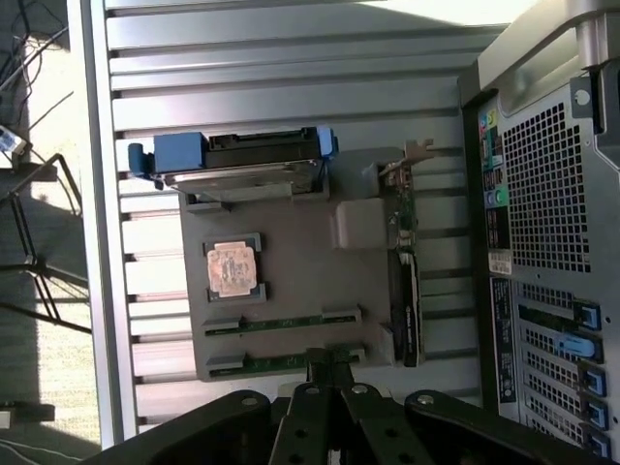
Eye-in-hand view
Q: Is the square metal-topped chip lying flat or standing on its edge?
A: Lying flat
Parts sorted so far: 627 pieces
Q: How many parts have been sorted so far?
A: 627 pieces
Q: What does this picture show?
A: A robot's black gripper is above a grey tray holding computer parts, including a processor, memory sticks, a drive in a blue-ended holder and a card, with a computer case to the right.
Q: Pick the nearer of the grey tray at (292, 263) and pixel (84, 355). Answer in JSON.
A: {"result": "grey tray at (292, 263)"}
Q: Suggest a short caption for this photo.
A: Computer parts laid out beside a PC case
